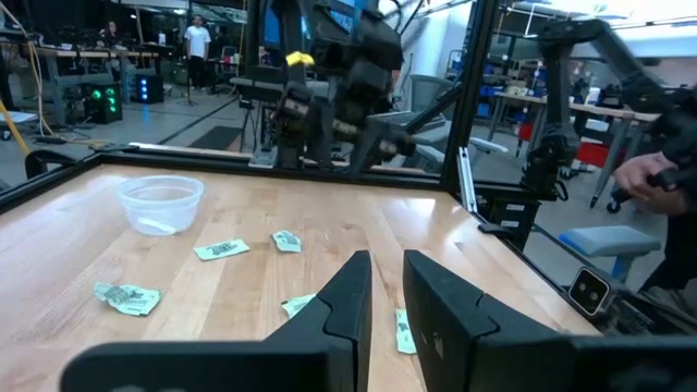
what is distance of the spot at pixel (329, 105) to the camera
No need to be exact. Say it as you would aloud.

fifty centimetres

What's the z-distance of the spot at pixel (465, 328) from the camera? No need to be exact. Say it as you would aloud.

six centimetres

What's the distance to the spot at pixel (93, 249) from the camera position? No need to be exact. Say it as you would aloud.

forty-two centimetres

Is the spot at pixel (186, 131) in front of the spot at pixel (179, 65), as seen from the camera?

yes

Guess how far the spot at pixel (223, 141) is from the lens. No need to be exact. Say it as you would aloud.

three hundred fifty-two centimetres

